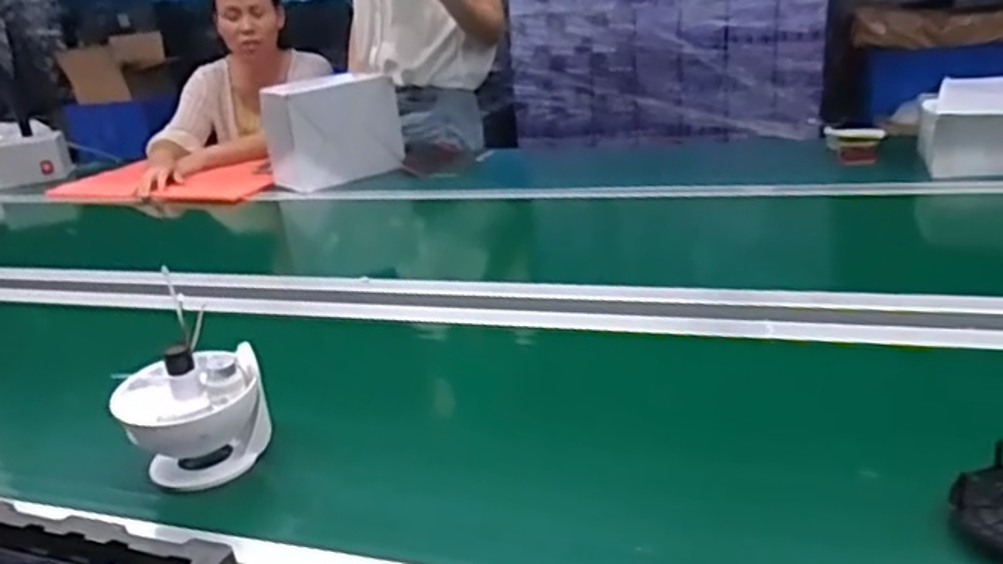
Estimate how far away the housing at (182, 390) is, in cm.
76.9
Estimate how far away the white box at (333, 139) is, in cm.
173.6
